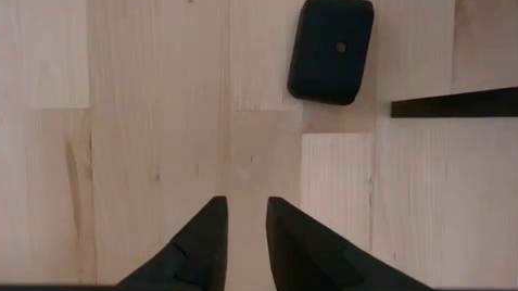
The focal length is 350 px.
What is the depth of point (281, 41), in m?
0.226
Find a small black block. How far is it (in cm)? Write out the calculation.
Pixel: (336, 22)
Endpoints: (296, 42), (366, 55)
Span in the image = √((366 - 296)² + (55 - 42)²) = 71 px
Actual span ≈ 4.1 cm
Distance = focal length × actual span / span in the image = 350 × 4.1 / 71 = 20.2 cm
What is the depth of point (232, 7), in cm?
22.5
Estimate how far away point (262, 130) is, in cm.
23.3
